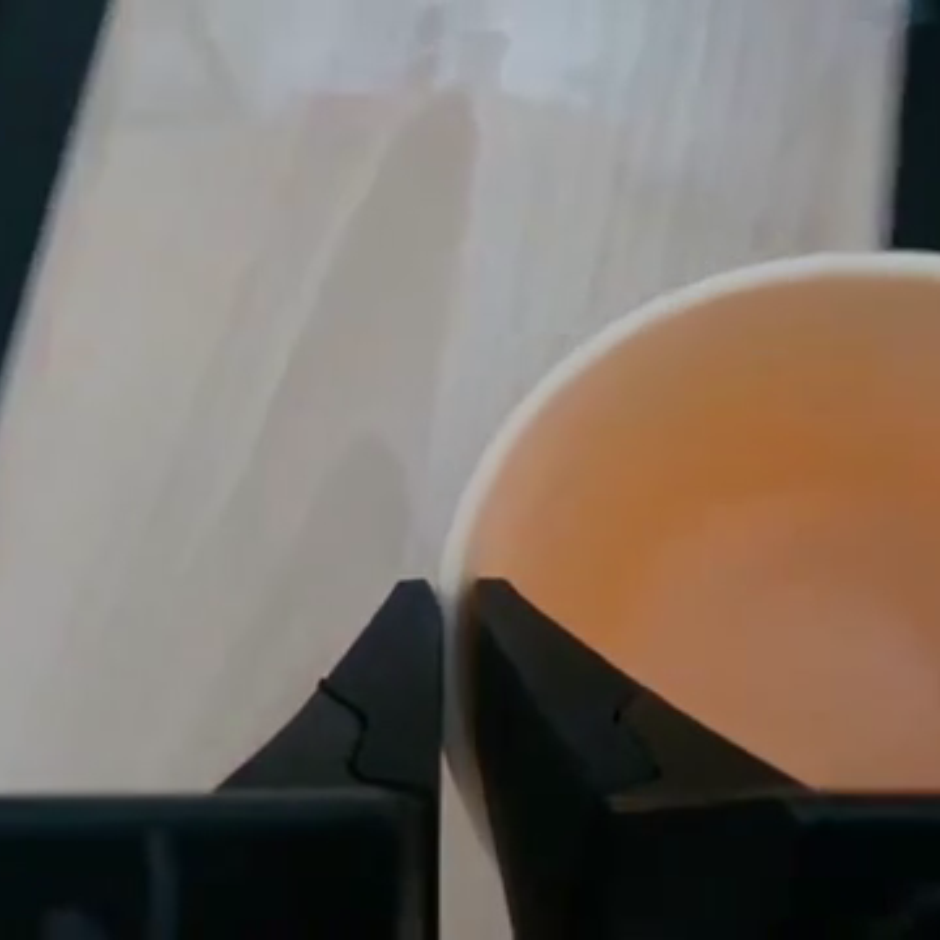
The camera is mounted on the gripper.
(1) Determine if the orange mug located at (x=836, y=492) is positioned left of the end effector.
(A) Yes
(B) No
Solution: B
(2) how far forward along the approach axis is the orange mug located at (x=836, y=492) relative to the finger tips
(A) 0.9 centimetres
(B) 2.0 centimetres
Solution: B
